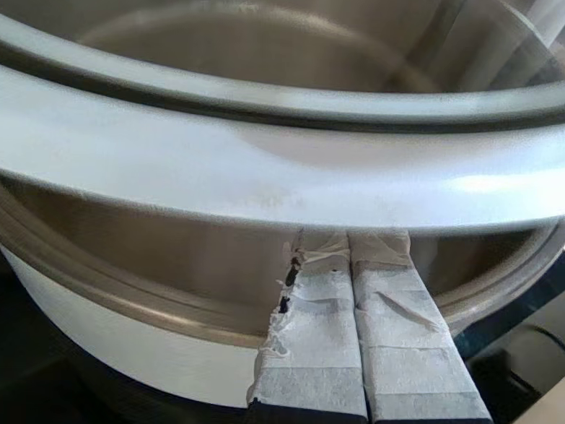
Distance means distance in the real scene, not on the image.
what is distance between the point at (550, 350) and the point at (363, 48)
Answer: about 0.251 m
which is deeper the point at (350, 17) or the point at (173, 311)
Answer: the point at (350, 17)
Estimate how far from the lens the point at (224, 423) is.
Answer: about 0.244 m
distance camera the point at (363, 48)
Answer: about 0.340 m
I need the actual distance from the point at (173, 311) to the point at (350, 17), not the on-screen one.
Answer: about 0.274 m
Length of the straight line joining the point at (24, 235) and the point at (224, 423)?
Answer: about 0.153 m
